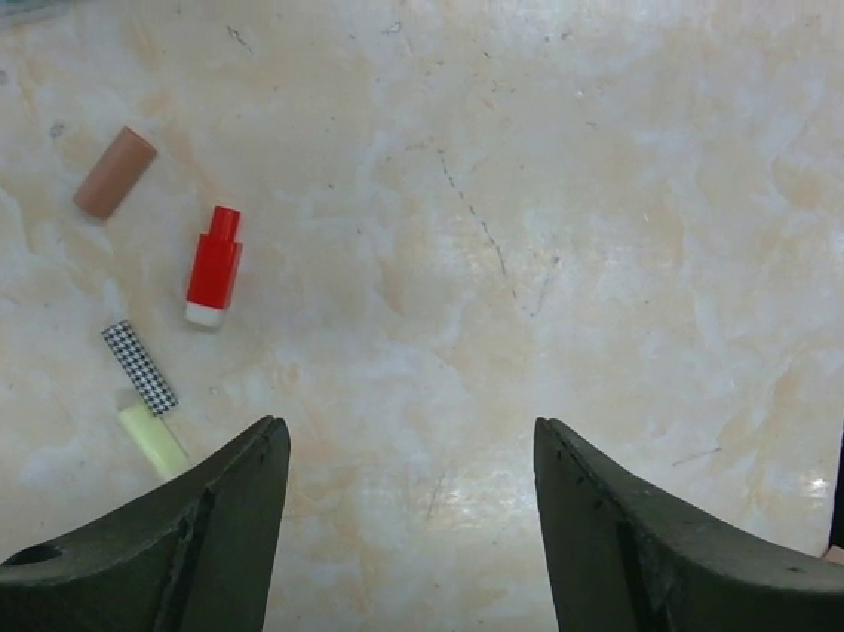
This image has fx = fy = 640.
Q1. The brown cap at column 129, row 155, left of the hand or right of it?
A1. Left

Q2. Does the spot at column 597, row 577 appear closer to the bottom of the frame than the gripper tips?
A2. Yes

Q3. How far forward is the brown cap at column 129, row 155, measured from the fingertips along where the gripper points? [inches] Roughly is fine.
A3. Around 4 in

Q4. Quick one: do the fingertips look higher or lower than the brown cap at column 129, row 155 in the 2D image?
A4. Lower

